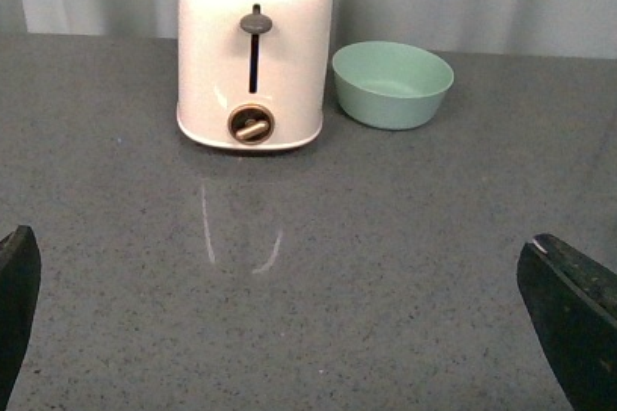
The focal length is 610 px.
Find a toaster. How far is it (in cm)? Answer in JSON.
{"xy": [256, 18], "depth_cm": 45.1}
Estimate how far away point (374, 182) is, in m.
0.52
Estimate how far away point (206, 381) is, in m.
0.35
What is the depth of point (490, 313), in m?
0.40
